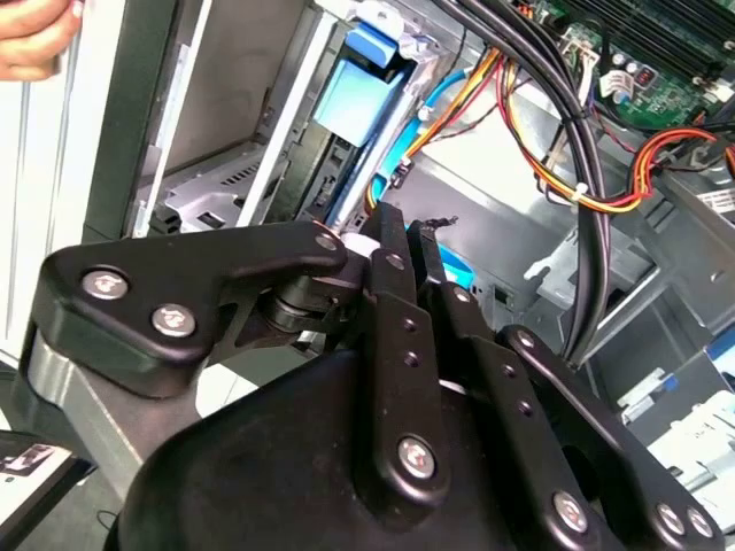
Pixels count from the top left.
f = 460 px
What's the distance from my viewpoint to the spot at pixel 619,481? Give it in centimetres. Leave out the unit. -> 8.8
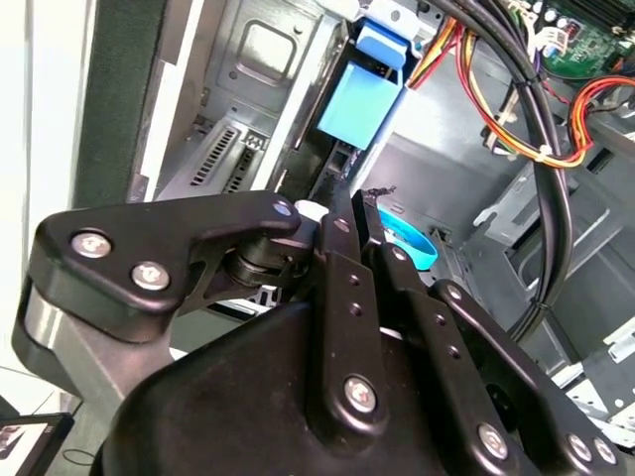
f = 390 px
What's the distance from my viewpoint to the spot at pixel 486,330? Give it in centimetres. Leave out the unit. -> 10.7
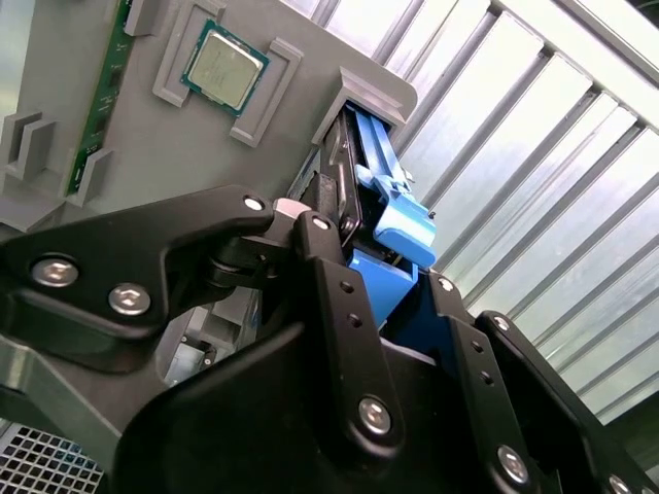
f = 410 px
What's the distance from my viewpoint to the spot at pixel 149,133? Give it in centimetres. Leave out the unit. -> 25.1
